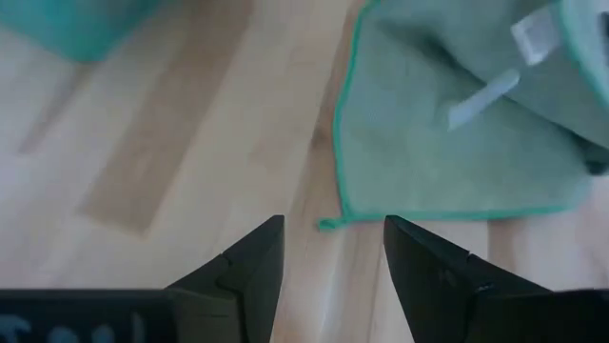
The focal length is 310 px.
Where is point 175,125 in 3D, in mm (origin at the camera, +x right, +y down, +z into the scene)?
(-101, -37, 238)

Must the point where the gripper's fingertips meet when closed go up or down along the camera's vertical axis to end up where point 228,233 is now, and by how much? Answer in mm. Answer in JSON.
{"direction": "down", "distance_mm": 24}

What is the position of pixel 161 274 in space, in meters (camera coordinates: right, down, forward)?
(-0.093, 0.065, 0.196)

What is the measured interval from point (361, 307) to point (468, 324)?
0.173 meters

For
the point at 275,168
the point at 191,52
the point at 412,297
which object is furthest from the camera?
the point at 191,52

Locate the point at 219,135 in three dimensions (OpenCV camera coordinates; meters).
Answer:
(-0.069, -0.030, 0.243)

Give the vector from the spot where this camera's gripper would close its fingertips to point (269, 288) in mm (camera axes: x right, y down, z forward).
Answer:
(-20, 11, -29)

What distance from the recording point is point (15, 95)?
0.704 feet

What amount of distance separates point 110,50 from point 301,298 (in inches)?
9.64

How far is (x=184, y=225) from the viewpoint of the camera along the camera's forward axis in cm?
21.1

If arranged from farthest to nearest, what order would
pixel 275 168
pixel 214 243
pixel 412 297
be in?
pixel 275 168
pixel 214 243
pixel 412 297

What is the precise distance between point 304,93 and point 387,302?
187mm

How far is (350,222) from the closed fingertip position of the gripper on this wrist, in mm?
138

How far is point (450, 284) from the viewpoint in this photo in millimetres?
66

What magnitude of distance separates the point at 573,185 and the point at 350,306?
26.5 centimetres

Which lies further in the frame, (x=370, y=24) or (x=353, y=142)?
(x=370, y=24)

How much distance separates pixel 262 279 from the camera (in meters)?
0.072

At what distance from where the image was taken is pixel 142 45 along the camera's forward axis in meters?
0.257

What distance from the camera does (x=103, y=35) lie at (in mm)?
231

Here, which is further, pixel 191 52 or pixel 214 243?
pixel 191 52

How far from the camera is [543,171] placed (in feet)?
1.003

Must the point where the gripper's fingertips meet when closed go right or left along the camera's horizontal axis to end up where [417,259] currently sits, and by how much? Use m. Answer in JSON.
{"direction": "right", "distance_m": 0.019}

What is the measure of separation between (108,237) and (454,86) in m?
0.331

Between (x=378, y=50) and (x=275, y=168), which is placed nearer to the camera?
(x=275, y=168)

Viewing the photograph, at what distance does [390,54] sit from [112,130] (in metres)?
0.263

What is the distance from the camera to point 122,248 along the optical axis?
0.643 ft

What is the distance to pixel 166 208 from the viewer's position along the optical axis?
0.696 ft
